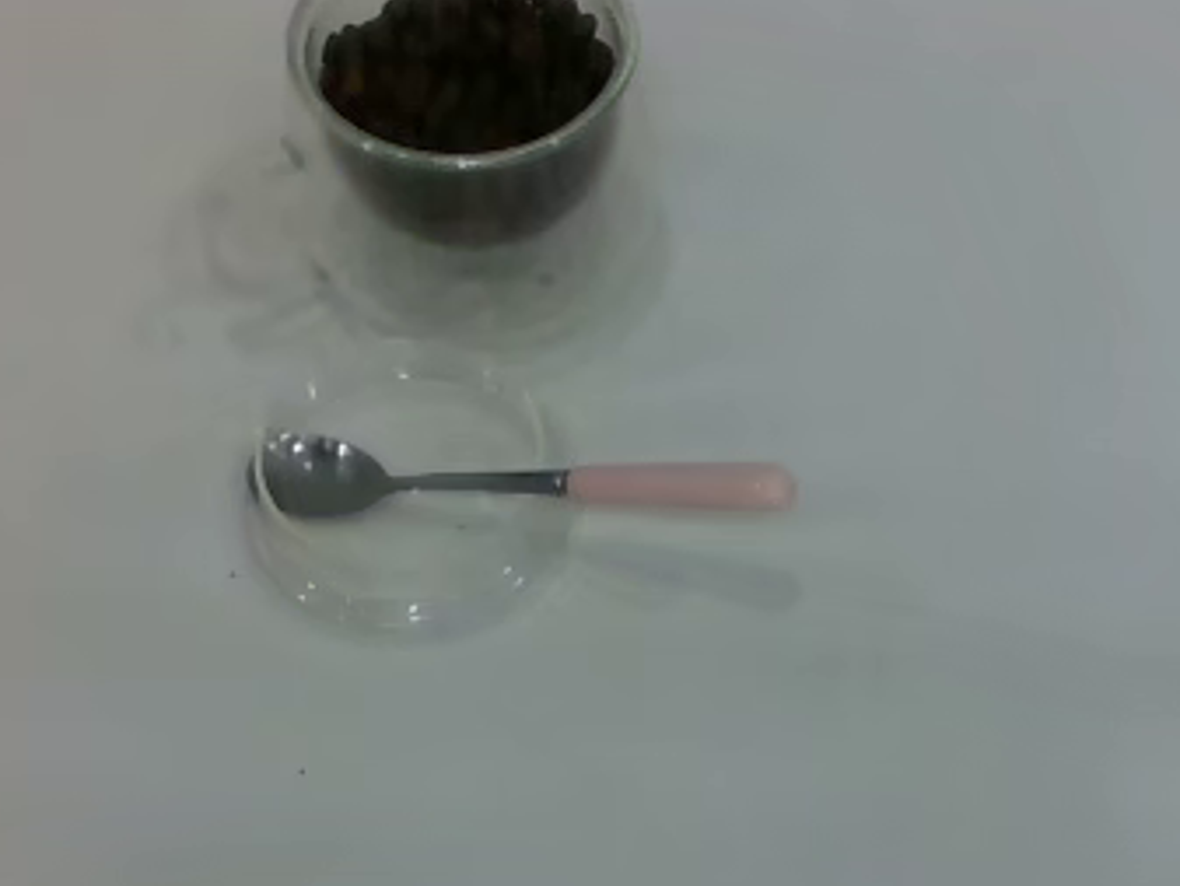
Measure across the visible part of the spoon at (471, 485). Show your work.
Real span ~ 13.9 cm
Edge pixels: (254, 471), (788, 507)
Span in the image = sqrt((788 - 254)**2 + (507 - 471)**2) = 535 px
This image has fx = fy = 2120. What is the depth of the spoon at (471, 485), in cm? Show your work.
Depth = focal length * real span / span in the image = 2120 * 13.9 / 535 = 55.1 cm
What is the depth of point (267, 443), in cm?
55.8
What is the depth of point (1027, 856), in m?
0.512
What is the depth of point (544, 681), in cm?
53.3
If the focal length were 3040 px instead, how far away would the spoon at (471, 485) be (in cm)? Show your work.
Depth = focal length * real span / span in the image = 3040 * 13.9 / 535 = 79.0 cm
